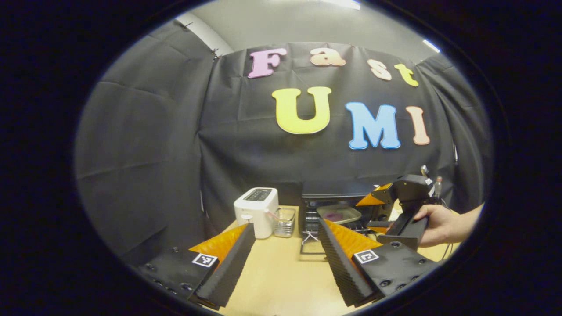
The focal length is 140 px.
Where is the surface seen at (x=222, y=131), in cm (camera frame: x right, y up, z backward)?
(-37.7, 21.3, -82.0)

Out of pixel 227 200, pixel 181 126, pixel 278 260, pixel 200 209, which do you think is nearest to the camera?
pixel 278 260

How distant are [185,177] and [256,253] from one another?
58.7cm

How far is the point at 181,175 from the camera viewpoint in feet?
2.071

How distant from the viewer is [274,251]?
0.400 m

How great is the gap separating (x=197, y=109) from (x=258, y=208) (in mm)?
794

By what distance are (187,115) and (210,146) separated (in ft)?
0.913

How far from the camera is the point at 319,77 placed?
73.5 centimetres

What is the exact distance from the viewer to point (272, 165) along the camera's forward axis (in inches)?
31.43

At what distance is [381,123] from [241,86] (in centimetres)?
96.3

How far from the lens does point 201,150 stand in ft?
2.595

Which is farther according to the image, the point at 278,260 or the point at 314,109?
the point at 314,109

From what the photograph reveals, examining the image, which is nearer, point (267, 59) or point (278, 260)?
point (278, 260)

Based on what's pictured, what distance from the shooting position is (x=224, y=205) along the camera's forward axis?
845mm

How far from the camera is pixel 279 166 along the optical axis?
793 millimetres

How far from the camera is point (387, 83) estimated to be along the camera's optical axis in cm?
63.8

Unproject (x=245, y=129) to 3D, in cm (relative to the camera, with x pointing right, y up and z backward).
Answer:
(-22.0, 21.6, -80.5)

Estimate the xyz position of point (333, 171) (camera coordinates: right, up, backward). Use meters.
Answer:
(0.287, -0.066, -0.750)

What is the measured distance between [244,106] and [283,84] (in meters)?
0.297

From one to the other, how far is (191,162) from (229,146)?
0.868 feet

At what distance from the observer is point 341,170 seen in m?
0.741

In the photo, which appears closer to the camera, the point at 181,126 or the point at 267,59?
the point at 181,126

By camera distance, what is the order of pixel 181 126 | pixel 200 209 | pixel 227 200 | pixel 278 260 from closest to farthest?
pixel 278 260 → pixel 181 126 → pixel 200 209 → pixel 227 200
